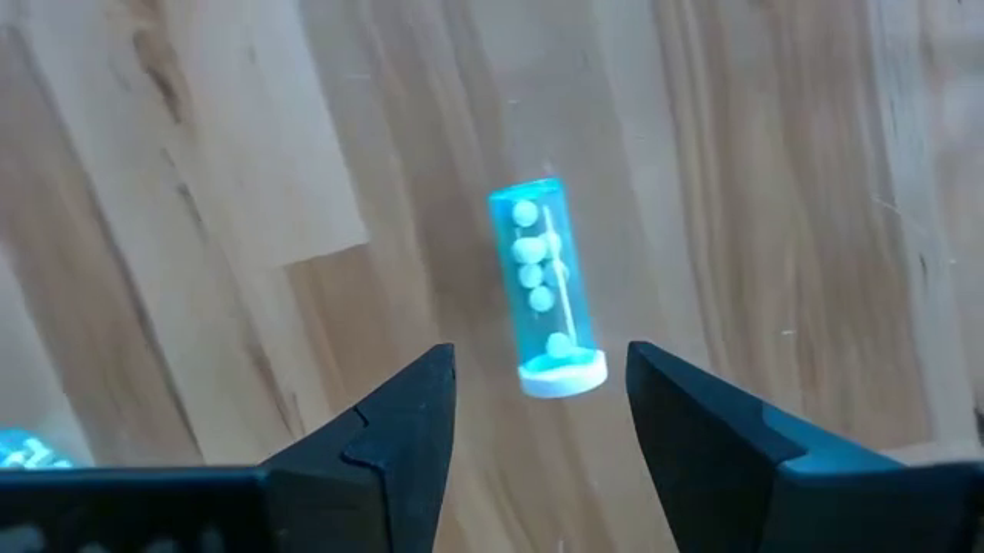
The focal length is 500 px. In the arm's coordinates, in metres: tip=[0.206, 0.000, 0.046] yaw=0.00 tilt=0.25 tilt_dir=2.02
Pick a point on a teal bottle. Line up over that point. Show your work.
Teal bottle: pixel (541, 289)
Going straight down, the gripper lands at: (554, 309)
Error right in the picture ≈ -0.004 m
Error up in the picture ≈ 0.007 m
Picture right, in the arm's axes = (cos(yaw), sin(yaw)) = (cos(0.00), sin(0.00)) = (1.000, 0.000)
Picture up, in the arm's axes = (-sin(yaw), cos(yaw)) = (0.000, 1.000)
Move = error right × picture right + error up × picture up = -0.004 × (1.000, 0.000) + 0.007 × (0.000, 1.000) = (-0.004, 0.007) m
New position = tip + move = (0.206, 0.000) + (-0.004, 0.007) = (0.202, 0.007) m
Length of the move = √((-0.004)² + 0.007²) = 0.008 m
Lined up already (within 0.02 m)? 0.008 < 0.02, so yes
